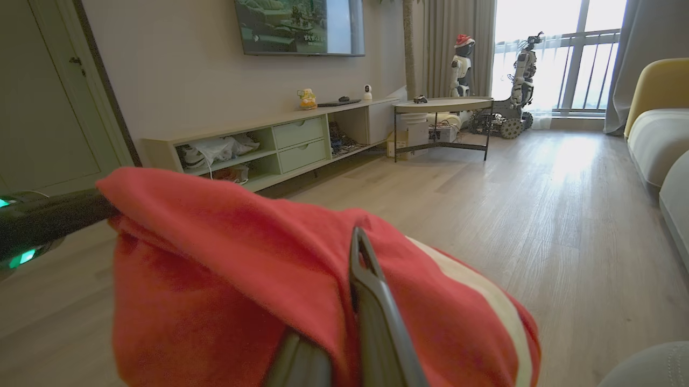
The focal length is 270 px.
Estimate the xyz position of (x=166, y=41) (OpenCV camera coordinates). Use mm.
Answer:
(-976, -846, 1452)

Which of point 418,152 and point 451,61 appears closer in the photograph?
point 418,152

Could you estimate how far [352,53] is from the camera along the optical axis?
2.37 m

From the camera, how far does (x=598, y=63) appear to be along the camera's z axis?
2.65 metres

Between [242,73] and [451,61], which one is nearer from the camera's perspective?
[242,73]

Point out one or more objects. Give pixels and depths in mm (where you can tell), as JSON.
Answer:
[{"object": "low cabinet", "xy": [280, 145], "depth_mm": 1671}, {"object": "round table", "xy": [441, 108]}]

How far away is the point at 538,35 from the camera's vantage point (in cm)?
252.8

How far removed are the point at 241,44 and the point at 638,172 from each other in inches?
102.73

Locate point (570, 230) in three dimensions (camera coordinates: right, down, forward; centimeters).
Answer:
(96.1, 15.8, 110.7)

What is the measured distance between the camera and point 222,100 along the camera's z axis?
5.604 ft

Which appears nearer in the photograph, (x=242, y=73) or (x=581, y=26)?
(x=242, y=73)

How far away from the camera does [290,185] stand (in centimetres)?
199.6

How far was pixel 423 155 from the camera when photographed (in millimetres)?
2446

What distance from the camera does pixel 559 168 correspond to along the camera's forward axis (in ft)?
5.92

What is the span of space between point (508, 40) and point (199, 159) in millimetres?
3438

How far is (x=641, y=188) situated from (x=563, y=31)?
2239 mm

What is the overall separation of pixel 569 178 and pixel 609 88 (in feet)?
5.58

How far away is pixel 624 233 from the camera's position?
1.05 m
